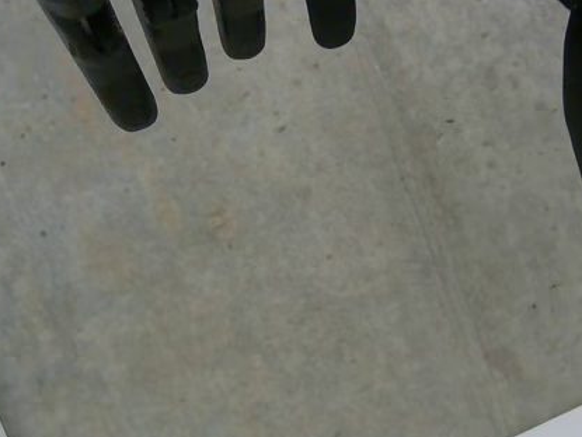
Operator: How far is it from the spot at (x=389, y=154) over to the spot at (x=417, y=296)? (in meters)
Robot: Roughly 0.187 meters.
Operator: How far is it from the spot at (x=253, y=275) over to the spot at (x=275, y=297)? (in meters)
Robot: Roughly 0.040 meters.
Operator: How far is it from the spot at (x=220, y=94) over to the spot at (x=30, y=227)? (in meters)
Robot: Roughly 0.277 meters.
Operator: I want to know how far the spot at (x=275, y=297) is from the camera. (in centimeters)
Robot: Roughly 69.3 centimeters.
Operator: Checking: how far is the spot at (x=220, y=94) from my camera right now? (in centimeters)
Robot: Roughly 69.9 centimeters.
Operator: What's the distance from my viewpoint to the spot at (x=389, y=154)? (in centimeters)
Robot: Roughly 70.6 centimeters.
